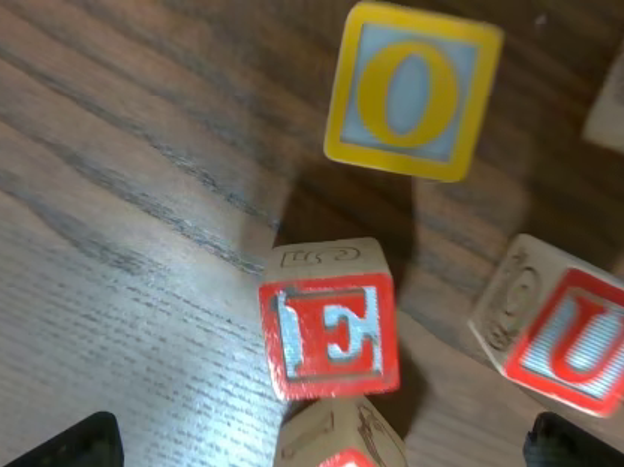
If you read the image row by row starting at the top edge, which of the red-faced cube at pixel <326, 298> or the block at pixel <416, 54> comes up first?
the block

Looking from the bottom of the picture upward, is the red-faced cube at pixel <326, 298> seen later than the block at pixel <416, 54>?
no

